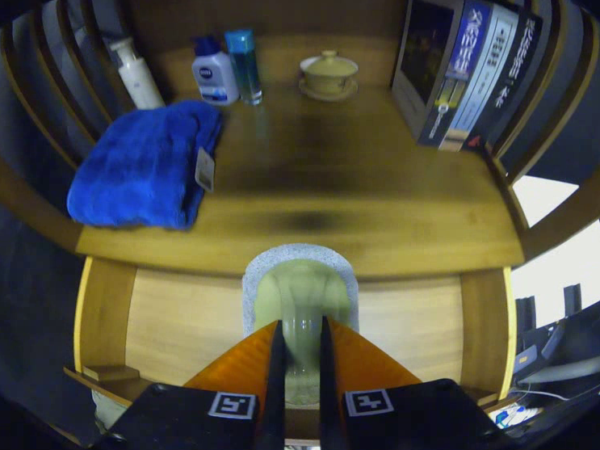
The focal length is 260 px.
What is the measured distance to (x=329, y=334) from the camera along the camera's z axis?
0.12 m

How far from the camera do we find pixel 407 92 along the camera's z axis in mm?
314

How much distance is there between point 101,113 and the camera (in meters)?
0.26

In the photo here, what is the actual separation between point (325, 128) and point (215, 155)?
15.0 cm

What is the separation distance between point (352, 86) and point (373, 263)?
29.5 cm

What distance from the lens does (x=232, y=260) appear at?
23.7 cm

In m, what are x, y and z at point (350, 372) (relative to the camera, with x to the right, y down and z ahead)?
(0.019, 0.065, 0.086)

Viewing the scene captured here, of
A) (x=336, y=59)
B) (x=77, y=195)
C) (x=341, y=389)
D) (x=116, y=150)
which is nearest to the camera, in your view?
(x=341, y=389)

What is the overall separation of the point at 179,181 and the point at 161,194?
0.02 m

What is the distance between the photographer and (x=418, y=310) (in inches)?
12.23

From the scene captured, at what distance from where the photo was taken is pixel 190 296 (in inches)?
12.85

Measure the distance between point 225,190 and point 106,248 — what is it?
163mm

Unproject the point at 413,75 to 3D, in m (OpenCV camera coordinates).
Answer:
(0.155, -0.234, 0.281)

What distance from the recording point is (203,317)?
311 millimetres

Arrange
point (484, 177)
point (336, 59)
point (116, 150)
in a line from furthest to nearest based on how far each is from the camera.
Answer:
point (336, 59), point (484, 177), point (116, 150)

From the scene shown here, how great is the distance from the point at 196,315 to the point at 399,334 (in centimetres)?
26.5

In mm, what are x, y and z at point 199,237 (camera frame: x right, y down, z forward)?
(-100, 14, 249)

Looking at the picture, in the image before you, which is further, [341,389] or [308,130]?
[308,130]

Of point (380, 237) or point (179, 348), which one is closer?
point (380, 237)

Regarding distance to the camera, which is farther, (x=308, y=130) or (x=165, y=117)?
(x=308, y=130)

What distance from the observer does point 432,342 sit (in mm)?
286

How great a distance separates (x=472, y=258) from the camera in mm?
226

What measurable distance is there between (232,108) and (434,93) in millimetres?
289
